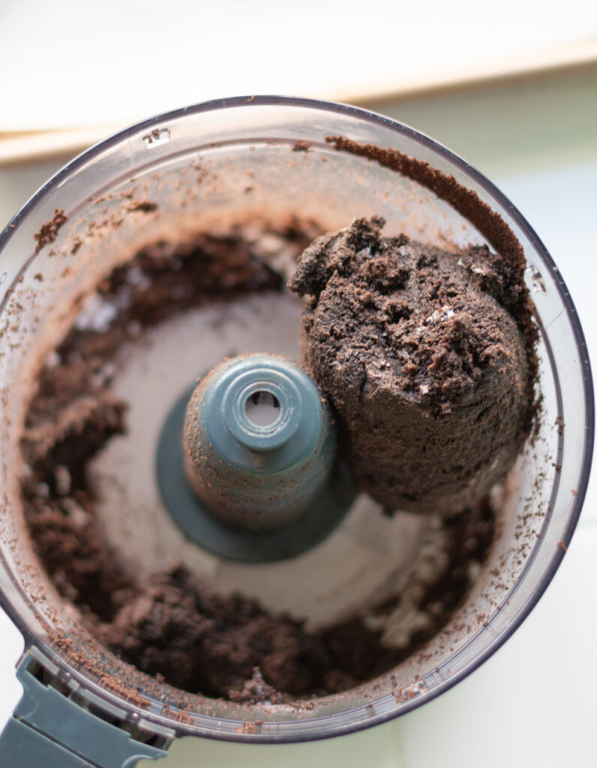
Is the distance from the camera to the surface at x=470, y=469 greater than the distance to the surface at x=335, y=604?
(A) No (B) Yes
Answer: A
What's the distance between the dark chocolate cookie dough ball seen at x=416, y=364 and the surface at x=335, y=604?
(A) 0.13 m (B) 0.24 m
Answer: A
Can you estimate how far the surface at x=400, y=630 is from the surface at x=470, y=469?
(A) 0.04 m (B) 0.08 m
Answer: B
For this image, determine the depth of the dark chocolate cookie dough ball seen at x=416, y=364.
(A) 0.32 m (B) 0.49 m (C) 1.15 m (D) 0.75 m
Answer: A
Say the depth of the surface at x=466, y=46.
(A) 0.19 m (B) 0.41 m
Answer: B
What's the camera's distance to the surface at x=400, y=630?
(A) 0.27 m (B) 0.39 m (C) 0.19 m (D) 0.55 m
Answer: B
